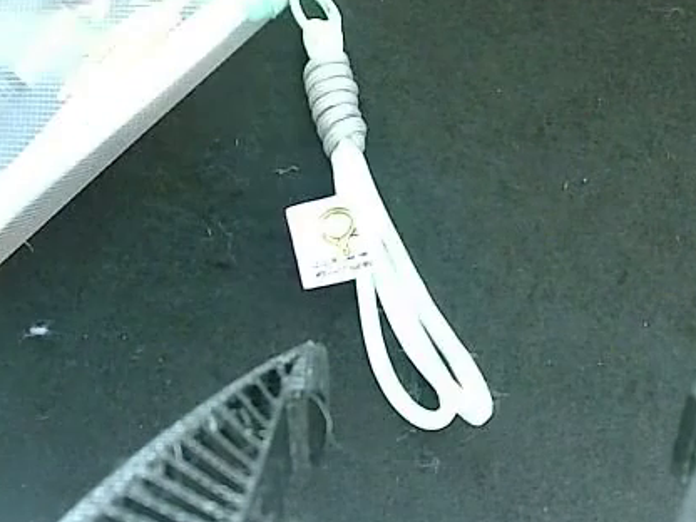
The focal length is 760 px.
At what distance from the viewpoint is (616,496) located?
23.6 centimetres

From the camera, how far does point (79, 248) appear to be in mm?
273

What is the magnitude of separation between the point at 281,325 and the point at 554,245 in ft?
0.32

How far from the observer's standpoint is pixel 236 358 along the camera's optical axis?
0.26 m

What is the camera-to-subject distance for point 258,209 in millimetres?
270

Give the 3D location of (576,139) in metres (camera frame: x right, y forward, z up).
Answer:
(0.080, 0.265, 0.042)

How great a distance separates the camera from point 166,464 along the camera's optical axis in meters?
0.10

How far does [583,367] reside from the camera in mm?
246

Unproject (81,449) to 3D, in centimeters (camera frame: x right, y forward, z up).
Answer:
(-8.9, 25.5, -6.3)

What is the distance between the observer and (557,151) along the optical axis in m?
0.27

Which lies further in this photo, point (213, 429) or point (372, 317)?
point (372, 317)

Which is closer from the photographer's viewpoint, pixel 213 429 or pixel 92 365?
pixel 213 429

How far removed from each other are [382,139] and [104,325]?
0.12 m

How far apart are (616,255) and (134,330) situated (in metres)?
0.17

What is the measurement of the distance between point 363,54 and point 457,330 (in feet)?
0.35

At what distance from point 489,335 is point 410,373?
29 millimetres

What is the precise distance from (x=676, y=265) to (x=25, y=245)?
0.23 m

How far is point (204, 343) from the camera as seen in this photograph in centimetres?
26.0

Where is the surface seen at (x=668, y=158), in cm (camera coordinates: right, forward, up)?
(11.0, 26.1, 3.5)

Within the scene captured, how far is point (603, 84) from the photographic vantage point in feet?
0.88
